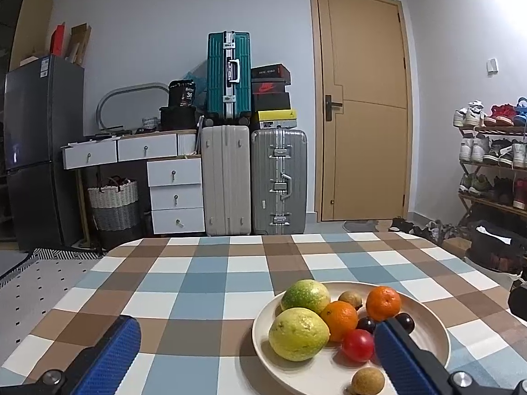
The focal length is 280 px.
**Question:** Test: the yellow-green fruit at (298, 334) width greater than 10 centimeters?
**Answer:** No.

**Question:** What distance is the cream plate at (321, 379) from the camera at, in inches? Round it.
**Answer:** 8

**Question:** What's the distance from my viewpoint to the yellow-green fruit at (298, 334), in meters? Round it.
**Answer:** 0.22

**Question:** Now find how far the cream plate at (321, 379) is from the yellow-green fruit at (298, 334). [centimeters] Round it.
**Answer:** 5

